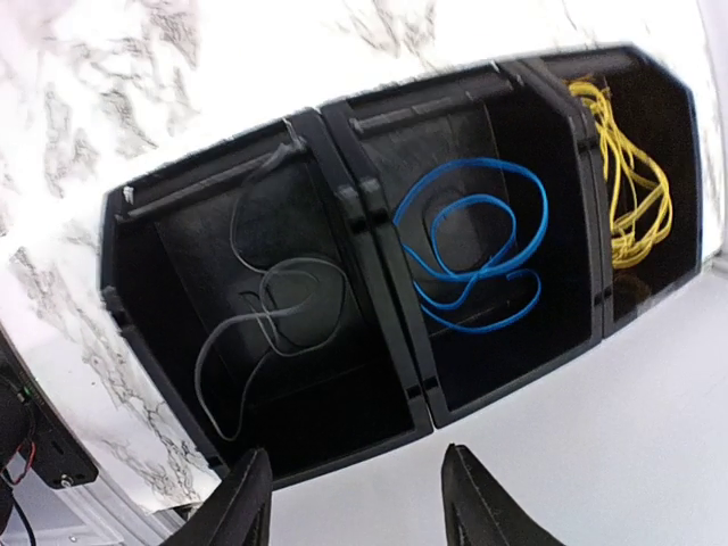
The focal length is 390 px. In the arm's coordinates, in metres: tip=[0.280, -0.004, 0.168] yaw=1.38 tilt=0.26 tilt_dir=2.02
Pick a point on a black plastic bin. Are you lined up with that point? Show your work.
Black plastic bin: at (327, 408)
Going straight down, the gripper lands at: (303, 280)
Gap right in the image ≈ 0.007 m
Gap up in the image ≈ -0.075 m
Image right, in the arm's axes = (cos(yaw), sin(yaw)) = (cos(1.38), sin(1.38)) = (0.190, 0.982)
Image up, in the arm's axes = (-sin(yaw), cos(yaw)) = (-0.982, 0.190)
Move = gap right × image right + gap up × image up = 0.007 × (0.190, 0.982) + (-0.075) × (-0.982, 0.190) = (0.075, -0.007) m
Target = tip + move = (0.280, -0.004) + (0.075, -0.007) = (0.355, -0.011) m
Distance to move = √(0.075² + (-0.007)²) = 0.075 m
Lined up (within 0.02 m)? 0.075 ≥ 0.02, so no
